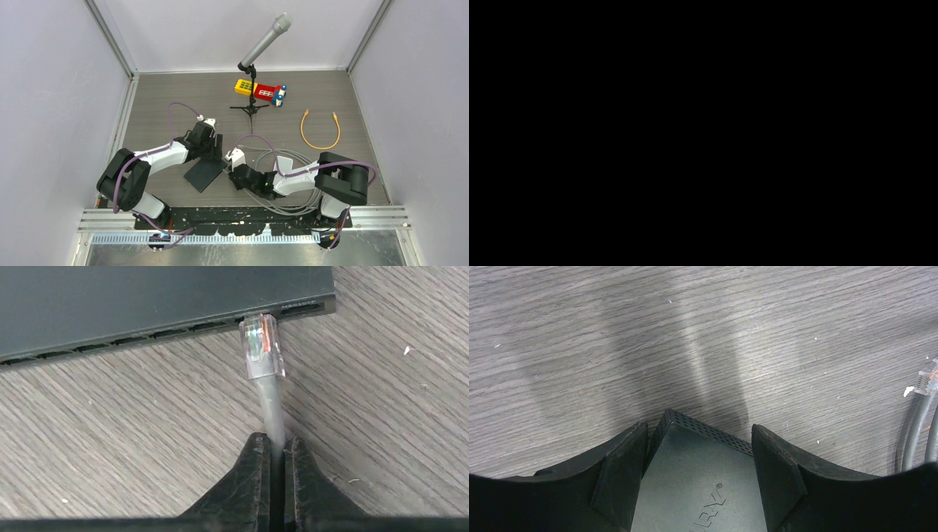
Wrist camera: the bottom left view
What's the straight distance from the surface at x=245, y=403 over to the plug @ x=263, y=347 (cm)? 2.8 cm.
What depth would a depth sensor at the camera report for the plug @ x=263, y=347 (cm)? 13.5 cm.
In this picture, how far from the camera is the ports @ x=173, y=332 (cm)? 15.0 cm.
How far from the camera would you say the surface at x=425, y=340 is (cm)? 14.1 cm.
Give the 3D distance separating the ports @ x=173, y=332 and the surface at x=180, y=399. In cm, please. 2.6 cm.
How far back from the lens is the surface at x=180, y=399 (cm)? 16.2 cm.
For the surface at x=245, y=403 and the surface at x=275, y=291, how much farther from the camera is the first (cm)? 2.6 cm.
